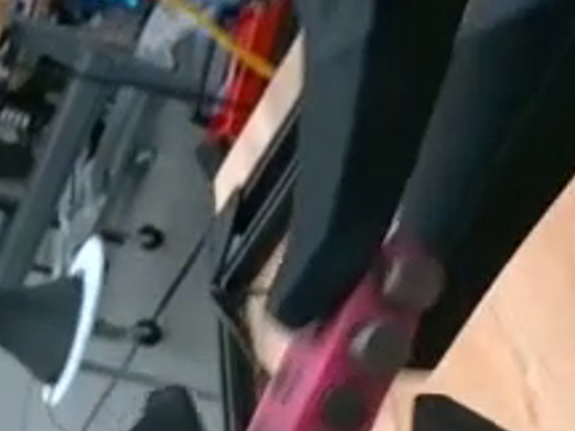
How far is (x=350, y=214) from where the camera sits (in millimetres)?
102

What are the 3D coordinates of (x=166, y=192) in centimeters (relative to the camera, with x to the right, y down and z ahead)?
(-54.5, -9.5, 384.5)

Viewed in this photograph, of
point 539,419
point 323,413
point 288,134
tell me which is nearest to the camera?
point 323,413

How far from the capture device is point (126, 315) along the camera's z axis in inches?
151.30

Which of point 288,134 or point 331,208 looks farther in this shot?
point 288,134

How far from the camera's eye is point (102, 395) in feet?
12.496

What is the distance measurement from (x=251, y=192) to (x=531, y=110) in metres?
0.582

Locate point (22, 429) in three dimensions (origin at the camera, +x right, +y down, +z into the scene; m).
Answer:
(-1.494, 1.206, 4.704)

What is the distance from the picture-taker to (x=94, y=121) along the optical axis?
9.162ft

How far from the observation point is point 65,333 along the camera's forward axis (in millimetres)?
1892

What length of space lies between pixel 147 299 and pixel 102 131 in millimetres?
935

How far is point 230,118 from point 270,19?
26.6 centimetres

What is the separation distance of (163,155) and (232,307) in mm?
3416

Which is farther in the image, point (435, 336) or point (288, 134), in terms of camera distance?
point (288, 134)

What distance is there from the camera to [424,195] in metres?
0.108

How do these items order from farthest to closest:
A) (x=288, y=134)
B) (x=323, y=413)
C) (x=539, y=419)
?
(x=288, y=134), (x=539, y=419), (x=323, y=413)

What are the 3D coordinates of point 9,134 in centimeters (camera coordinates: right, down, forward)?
(-95.8, -27.6, 294.5)

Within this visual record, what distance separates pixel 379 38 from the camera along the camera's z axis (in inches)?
3.90

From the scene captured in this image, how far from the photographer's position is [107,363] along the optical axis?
151.17 inches

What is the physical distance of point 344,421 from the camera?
0.100m

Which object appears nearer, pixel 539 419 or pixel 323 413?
pixel 323 413
